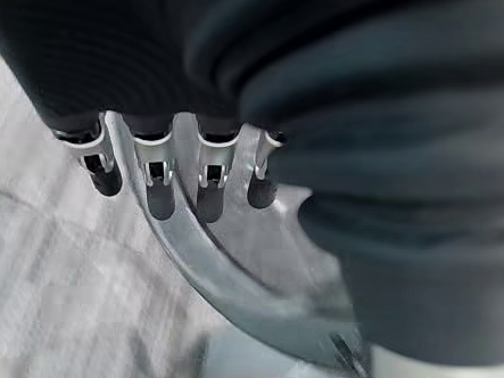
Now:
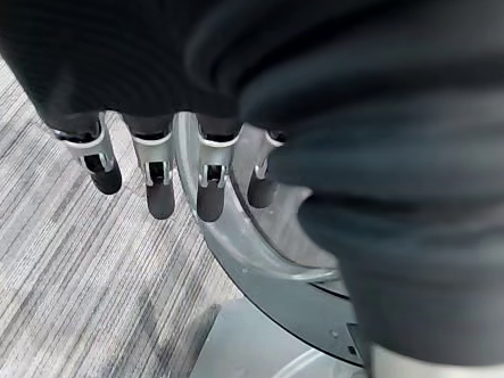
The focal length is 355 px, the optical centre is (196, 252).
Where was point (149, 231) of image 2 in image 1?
[127, 271]
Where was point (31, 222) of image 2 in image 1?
[8, 288]
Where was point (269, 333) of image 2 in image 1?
[262, 353]
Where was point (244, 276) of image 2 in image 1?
[228, 306]
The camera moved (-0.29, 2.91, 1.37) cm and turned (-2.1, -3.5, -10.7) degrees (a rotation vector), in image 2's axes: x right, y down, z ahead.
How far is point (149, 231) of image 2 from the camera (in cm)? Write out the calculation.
Same point in image 1: (127, 271)
Lens distortion: small
Corrected for the turn = (127, 271) rotated by (2.1, 3.5, 10.7) degrees = (148, 247)
Shift in y = 247 - 231 = 16 px
Pixels from centre = 247 - 252 = -5 px
Depth = (focal length * move down - pixels from centre * move ahead) / shift = (355 * 2.91 - (-5) * 1.37) / 16 = (1033.05 - (-6.85)) / 16 = 1039.9 / 16 = 65.0 cm
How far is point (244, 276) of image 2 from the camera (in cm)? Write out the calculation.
Same point in image 1: (228, 306)
Lens distortion: small
Corrected for the turn = (228, 306) rotated by (2.1, 3.5, 10.7) degrees = (240, 300)
Shift in y = 300 - 276 = 24 px
Pixels from centre = 300 - 252 = 48 px
Depth = (focal length * move down - pixels from centre * move ahead) / shift = (355 * 2.91 - 48 * 1.37) / 24 = (1033.05 - 65.76) / 24 = 967.29 / 24 = 40.3 cm
